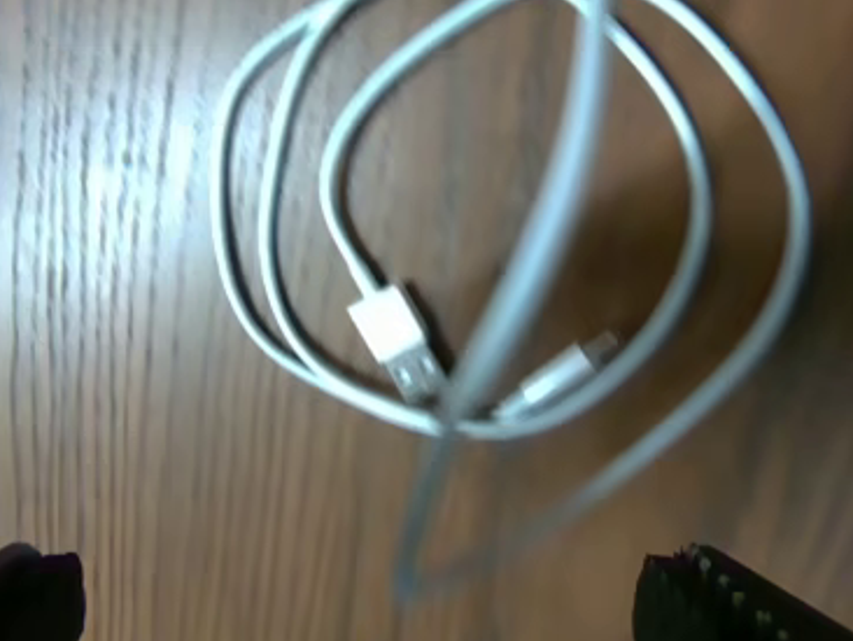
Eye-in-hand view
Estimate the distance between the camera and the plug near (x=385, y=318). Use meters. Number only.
0.173
